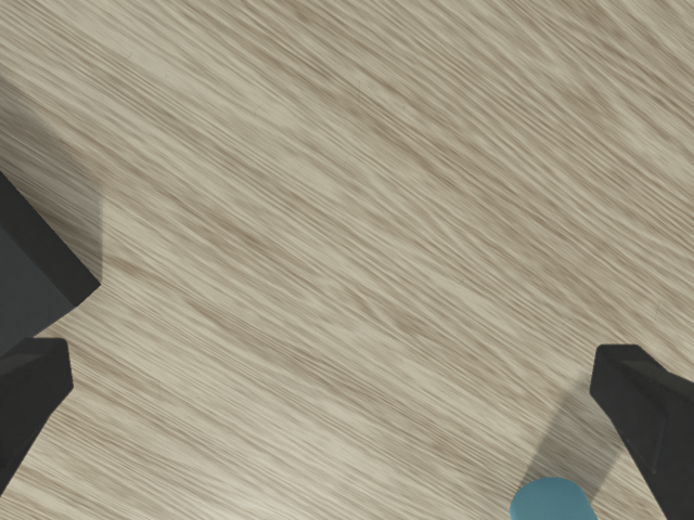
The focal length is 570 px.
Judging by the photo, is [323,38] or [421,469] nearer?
[323,38]

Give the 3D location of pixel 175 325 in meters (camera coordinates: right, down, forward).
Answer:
(-0.074, 0.028, 0.242)

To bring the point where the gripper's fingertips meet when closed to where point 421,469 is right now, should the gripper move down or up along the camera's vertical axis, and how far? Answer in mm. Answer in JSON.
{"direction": "down", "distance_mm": 77}

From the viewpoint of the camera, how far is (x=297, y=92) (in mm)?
210

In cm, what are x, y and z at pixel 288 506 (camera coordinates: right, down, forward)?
(-2.8, 12.0, 27.5)

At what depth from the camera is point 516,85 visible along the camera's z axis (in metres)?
0.21

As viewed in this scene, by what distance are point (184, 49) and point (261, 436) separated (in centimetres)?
16.9

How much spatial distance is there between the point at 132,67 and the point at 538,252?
0.17 metres

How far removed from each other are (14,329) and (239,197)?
10.0 centimetres

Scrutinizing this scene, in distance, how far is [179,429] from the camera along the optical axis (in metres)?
0.26

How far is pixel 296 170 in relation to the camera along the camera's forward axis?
8.65 inches

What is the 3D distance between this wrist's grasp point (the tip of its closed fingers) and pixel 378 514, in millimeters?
189

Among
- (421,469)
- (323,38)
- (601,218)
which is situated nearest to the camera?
(323,38)

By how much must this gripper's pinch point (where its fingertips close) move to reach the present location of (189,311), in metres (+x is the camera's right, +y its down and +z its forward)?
(-0.064, 0.000, 0.122)

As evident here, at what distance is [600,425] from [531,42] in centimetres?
17.1

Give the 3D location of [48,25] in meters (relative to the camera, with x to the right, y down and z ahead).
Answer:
(-0.107, -0.084, 0.202)

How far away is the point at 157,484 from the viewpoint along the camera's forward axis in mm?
271

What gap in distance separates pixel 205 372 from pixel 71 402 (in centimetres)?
6.4

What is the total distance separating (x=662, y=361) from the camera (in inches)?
9.75

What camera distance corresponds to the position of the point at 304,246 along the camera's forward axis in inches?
9.06

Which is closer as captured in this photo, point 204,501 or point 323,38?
point 323,38

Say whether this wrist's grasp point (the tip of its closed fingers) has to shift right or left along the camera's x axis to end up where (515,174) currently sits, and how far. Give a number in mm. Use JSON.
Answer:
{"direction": "right", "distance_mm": 68}

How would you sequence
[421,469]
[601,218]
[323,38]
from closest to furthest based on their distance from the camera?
[323,38] → [601,218] → [421,469]

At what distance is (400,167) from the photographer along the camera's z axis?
0.719ft

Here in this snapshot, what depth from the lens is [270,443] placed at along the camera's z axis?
263 mm

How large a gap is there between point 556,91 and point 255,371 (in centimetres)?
16.7

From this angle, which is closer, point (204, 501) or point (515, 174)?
point (515, 174)
